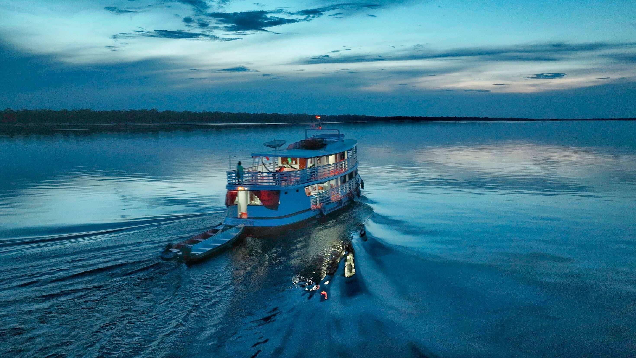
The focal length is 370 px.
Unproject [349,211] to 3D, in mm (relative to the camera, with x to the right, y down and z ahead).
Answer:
(2713, 2864, 31938)

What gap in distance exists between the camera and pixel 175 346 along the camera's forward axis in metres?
11.9

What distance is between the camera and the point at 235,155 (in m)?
78.7

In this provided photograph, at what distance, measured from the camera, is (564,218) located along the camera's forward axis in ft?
94.8

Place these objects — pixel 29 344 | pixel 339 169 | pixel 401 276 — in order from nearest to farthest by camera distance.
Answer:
pixel 29 344 → pixel 401 276 → pixel 339 169

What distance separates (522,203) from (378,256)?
64.2 feet

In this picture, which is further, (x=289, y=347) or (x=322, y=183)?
(x=322, y=183)

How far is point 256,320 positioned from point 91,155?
7594cm

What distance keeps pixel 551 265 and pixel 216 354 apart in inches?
711

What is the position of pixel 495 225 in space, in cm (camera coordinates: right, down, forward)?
(1322, 347, 2719)

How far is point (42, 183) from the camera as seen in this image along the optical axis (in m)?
43.7

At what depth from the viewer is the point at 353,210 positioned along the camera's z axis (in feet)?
107

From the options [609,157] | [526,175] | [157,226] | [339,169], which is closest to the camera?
[157,226]

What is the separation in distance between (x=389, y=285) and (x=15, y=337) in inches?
581

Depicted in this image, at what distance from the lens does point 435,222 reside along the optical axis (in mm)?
28281

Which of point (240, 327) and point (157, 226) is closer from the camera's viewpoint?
point (240, 327)

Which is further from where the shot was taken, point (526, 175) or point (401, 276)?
point (526, 175)

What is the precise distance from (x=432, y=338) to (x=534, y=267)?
986 cm

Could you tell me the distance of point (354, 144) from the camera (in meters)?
35.6

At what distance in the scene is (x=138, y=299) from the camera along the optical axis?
48.8ft

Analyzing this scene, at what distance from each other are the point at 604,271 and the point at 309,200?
708 inches

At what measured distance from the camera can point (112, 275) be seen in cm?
1683

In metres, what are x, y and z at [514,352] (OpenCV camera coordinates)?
(6.92, 6.08, 12.85)
